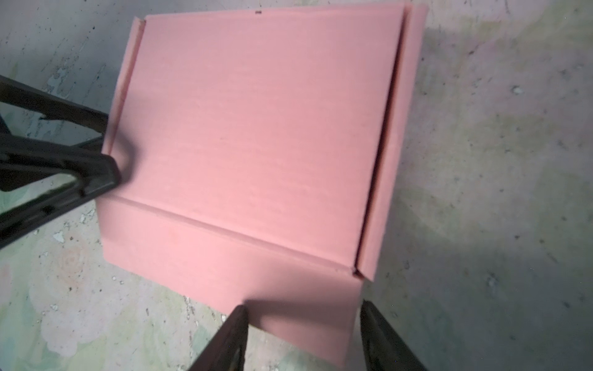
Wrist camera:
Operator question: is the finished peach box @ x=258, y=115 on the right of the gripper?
no
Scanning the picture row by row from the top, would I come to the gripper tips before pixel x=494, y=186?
No.
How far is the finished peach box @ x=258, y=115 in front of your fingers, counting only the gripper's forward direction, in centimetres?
Something like 3.8 centimetres.
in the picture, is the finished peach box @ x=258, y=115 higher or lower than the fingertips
In the picture, the finished peach box @ x=258, y=115 appears higher than the fingertips.
